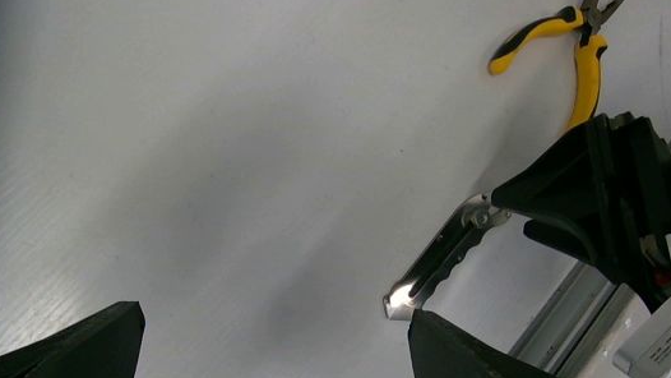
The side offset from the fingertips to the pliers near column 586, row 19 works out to 9 inches right.
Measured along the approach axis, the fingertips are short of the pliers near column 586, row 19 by 13 inches.
